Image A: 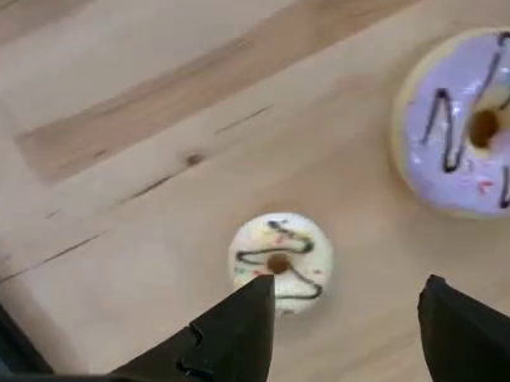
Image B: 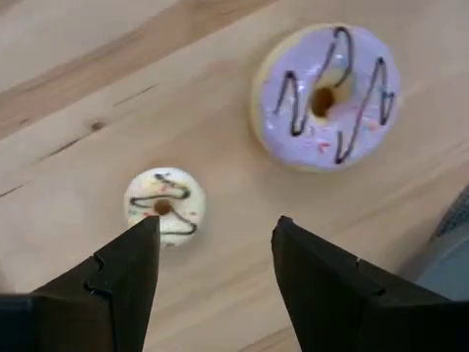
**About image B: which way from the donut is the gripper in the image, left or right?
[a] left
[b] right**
a

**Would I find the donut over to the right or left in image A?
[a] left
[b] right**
b

